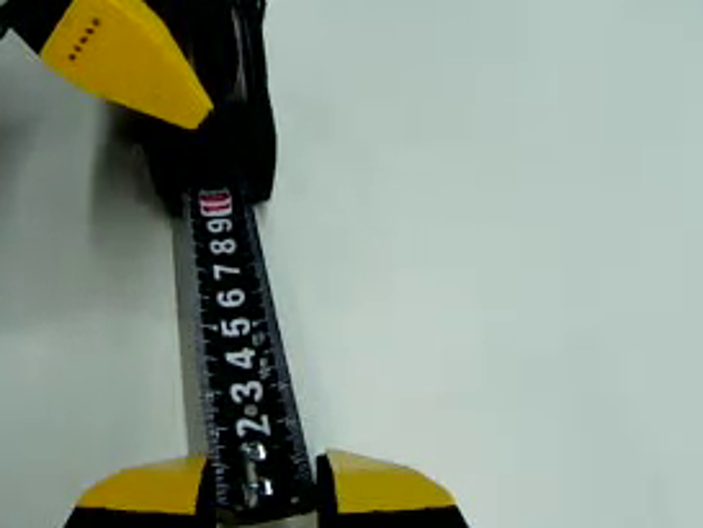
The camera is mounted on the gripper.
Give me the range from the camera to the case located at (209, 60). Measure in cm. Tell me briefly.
It's about 15.0 cm away.

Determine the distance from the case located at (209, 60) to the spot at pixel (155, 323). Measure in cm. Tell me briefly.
I get 8.3 cm.

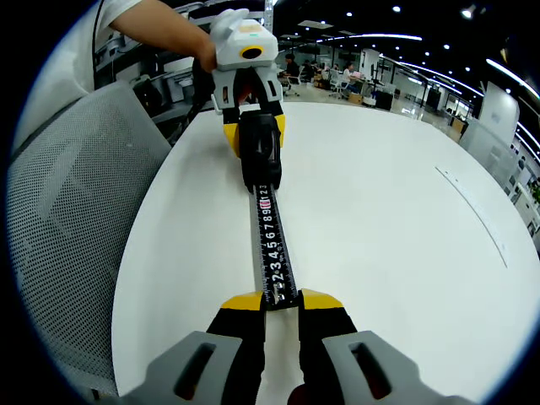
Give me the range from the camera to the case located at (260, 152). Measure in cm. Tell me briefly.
It's about 17.8 cm away.

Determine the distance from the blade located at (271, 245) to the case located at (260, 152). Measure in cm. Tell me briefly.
I get 9.5 cm.

